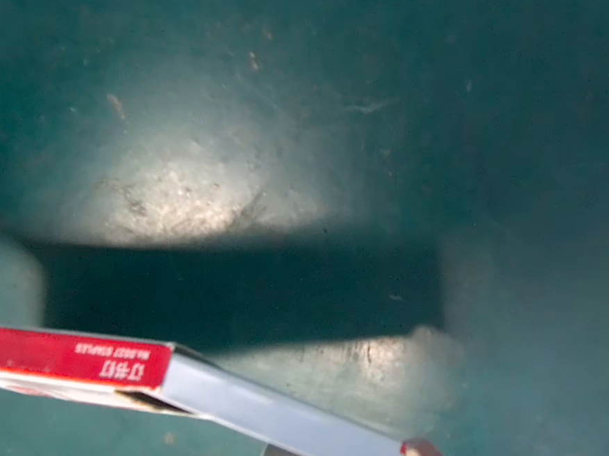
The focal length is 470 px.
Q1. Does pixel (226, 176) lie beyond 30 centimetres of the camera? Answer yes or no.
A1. No

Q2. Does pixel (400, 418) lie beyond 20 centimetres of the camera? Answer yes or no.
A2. No

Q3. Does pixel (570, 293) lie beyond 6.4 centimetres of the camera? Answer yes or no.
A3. Yes

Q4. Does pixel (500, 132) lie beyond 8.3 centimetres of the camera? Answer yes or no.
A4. Yes

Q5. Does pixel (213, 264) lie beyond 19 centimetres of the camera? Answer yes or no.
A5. No

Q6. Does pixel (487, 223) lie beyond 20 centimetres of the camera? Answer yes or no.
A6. No

